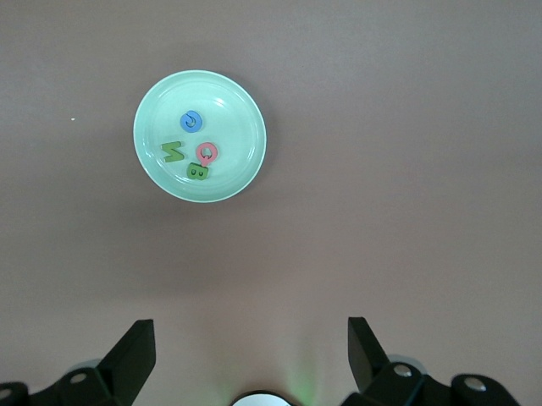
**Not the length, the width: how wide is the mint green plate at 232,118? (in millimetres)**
Close to 196mm.

